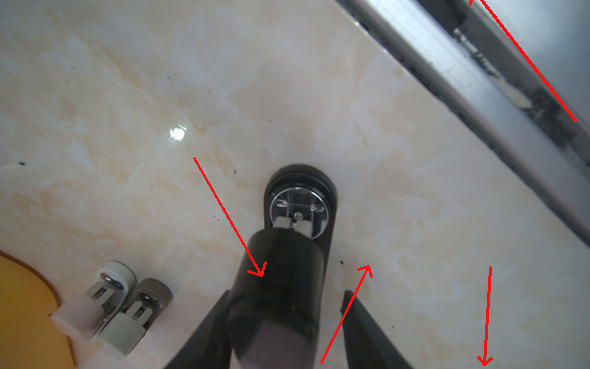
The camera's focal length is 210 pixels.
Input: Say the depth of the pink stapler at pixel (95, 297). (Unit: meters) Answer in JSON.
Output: {"estimate_m": 0.14}
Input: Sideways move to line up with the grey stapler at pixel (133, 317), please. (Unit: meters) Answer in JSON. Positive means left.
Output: {"left_m": 0.10}
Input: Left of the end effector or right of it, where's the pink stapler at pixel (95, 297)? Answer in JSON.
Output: {"estimate": "left"}
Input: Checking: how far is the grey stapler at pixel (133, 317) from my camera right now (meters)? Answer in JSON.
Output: {"estimate_m": 0.14}
